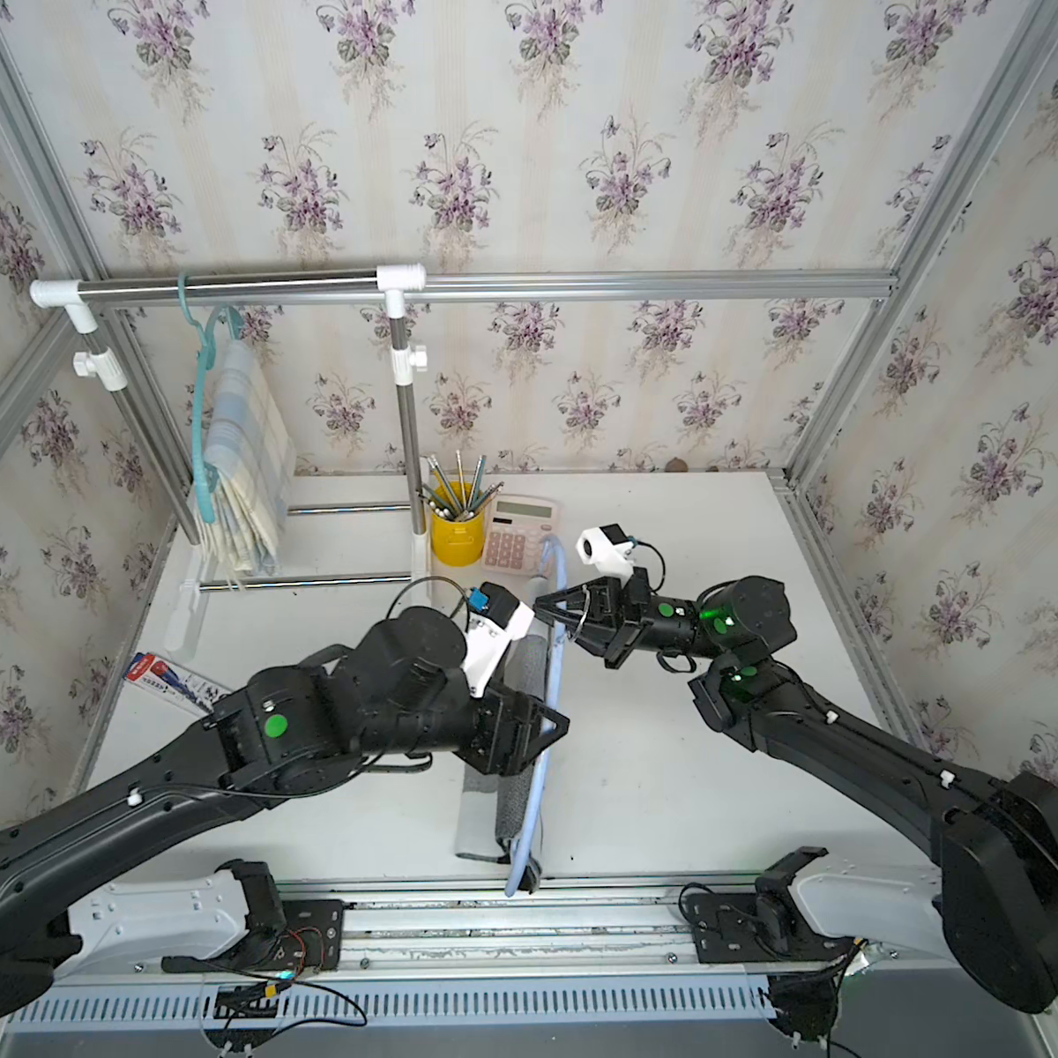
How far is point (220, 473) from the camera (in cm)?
77.8
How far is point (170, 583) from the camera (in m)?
1.074
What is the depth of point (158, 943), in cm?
54.9
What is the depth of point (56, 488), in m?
0.906
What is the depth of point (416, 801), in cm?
84.3
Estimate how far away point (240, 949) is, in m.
0.638
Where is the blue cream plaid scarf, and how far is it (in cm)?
(250, 466), 84.9 cm
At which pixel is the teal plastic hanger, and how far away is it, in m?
(209, 475), 0.775 m
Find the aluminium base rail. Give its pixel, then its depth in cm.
(517, 951), 73.6 cm
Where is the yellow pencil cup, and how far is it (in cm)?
(453, 543), 103.5 cm
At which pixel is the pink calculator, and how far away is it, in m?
(515, 525), 1.121 m
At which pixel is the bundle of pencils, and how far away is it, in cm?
(458, 496), 106.9 cm
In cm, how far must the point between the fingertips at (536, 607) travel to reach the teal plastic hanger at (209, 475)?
42.8
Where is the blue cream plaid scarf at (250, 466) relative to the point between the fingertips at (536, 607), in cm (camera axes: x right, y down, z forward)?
-35.5, -16.2, 21.0
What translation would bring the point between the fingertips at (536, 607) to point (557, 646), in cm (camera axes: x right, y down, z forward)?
1.8, 3.4, -2.3
